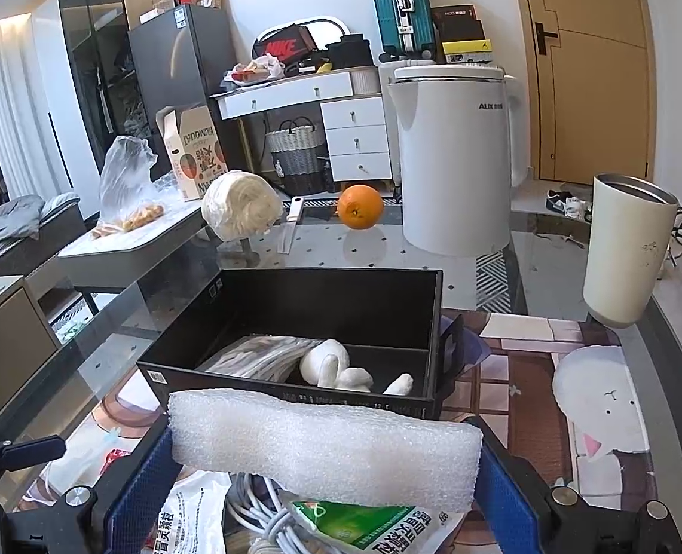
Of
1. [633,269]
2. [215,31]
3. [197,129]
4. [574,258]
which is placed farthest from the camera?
[215,31]

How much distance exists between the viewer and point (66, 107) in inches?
88.39

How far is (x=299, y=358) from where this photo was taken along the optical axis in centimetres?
26.4

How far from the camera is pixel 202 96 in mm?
1955

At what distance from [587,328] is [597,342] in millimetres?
20

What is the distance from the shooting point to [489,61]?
1.556m

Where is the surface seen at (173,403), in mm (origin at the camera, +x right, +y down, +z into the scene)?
(-51, 38, 99)

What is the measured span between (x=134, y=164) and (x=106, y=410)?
3.531 feet

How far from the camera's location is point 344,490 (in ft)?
0.290

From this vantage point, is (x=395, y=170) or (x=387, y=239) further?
(x=395, y=170)

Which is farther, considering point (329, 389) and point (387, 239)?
point (387, 239)

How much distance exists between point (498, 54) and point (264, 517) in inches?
95.97

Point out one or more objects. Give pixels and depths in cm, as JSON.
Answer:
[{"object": "white cup", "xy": [627, 250], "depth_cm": 23.6}, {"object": "white electric kettle", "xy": [453, 161], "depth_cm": 37.8}, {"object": "black box", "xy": [334, 292], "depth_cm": 27.5}, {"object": "white foam block", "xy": [322, 450], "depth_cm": 9.2}, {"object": "green-label pouch", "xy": [376, 537], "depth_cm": 11.9}]

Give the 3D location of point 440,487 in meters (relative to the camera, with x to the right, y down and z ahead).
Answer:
(0.029, 0.058, 0.088)

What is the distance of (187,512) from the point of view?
0.158m

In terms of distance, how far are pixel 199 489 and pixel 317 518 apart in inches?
3.27

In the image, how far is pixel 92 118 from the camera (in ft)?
7.503

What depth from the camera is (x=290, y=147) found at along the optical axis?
2.122m
